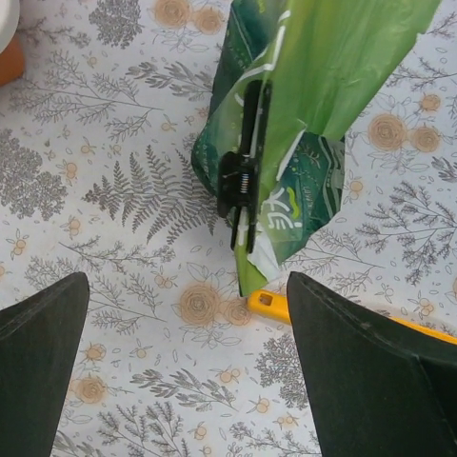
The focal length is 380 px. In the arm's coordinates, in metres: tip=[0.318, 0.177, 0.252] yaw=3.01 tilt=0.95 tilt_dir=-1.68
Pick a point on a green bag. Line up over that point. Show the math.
Green bag: at (327, 54)
Spot straight below the gripper: (198, 270)
Gap right in the picture ≈ 0.083 m
Gap up in the picture ≈ 0.136 m
Picture right, in the arm's axes = (cos(yaw), sin(yaw)) = (cos(3.01), sin(3.01)) = (-0.991, 0.131)
Picture up, in the arm's axes = (-sin(yaw), cos(yaw)) = (-0.131, -0.991)
Move = gap right * picture right + gap up * picture up = 0.083 * (-0.991, 0.131) + 0.136 * (-0.131, -0.991) = (-0.100, -0.124) m
New position = tip + move = (0.318, 0.177) + (-0.100, -0.124) = (0.218, 0.053) m
Length of the move = sqrt((-0.100)^2 + (-0.124)^2) = 0.159 m
Lined up before moving (within 0.02 m)? 0.159 >= 0.02, so no
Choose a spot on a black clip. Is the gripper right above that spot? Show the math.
Black clip: at (240, 167)
Spot straight below the gripper: (198, 270)
Gap right in the picture ≈ 0.026 m
Gap up in the picture ≈ 0.057 m
Picture right, in the arm's axes = (cos(yaw), sin(yaw)) = (cos(3.01), sin(3.01)) = (-0.991, 0.131)
Picture up, in the arm's axes = (-sin(yaw), cos(yaw)) = (-0.131, -0.991)
Move = gap right * picture right + gap up * picture up = 0.026 * (-0.991, 0.131) + 0.057 * (-0.131, -0.991) = (-0.033, -0.053) m
New position = tip + move = (0.318, 0.177) + (-0.033, -0.053) = (0.285, 0.124) m
Length of the move = sqrt((-0.033)^2 + (-0.053)^2) = 0.062 m
Lined up (within 0.02 m)? 0.062 >= 0.02, so no
